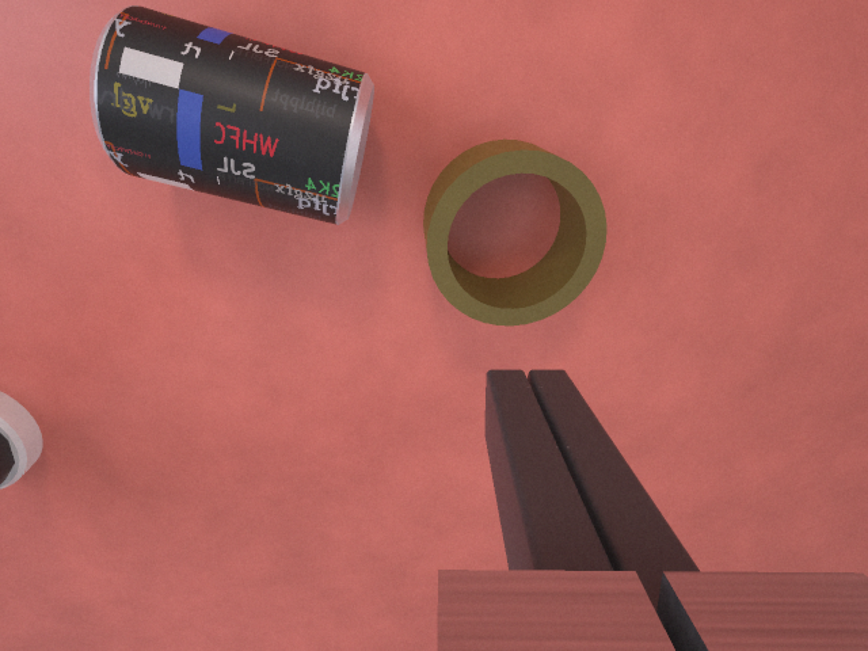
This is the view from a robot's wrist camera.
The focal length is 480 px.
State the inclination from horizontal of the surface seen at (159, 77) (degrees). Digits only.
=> 23
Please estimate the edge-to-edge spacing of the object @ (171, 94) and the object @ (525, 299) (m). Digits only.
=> 0.042
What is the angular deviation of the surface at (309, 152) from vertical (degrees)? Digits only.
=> 88
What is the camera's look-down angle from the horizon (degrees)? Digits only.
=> 63
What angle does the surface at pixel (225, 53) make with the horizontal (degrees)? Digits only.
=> 52
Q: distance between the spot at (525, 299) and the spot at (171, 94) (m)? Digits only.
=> 0.201
